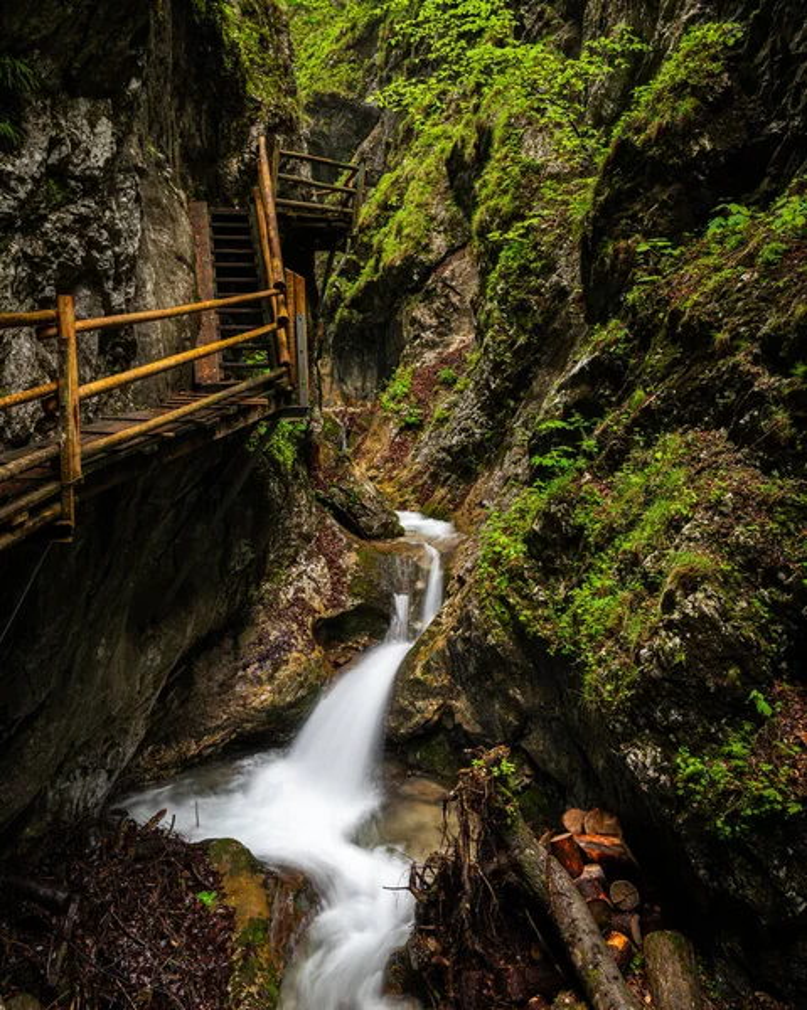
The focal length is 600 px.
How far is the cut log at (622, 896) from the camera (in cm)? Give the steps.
Endpoints: (624, 880), (624, 912)
True size ≈ 29.9 cm
Size in the image = 912 − 880 = 32 px
Depth = focal length × true size / size in the image = 600 × 29.9 / 32 = 560.6 cm
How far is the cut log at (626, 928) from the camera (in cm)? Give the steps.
Endpoints: (634, 913), (634, 947)
True size ≈ 31.0 cm
Size in the image = 947 − 913 = 34 px
Depth = focal length × true size / size in the image = 600 × 31.0 / 34 = 547.1 cm
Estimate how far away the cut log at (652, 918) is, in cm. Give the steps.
Endpoints: (644, 904), (644, 937)
True size ≈ 30.0 cm
Size in the image = 937 − 904 = 33 px
Depth = focal length × true size / size in the image = 600 × 30.0 / 33 = 545.5 cm
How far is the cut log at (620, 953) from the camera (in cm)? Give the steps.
Endpoints: (608, 932), (626, 969)
True size ≈ 36.2 cm
Size in the image = √((626 − 608)² + (969 − 932)²) = 41 px
Depth = focal length × true size / size in the image = 600 × 36.2 / 41 = 529.8 cm
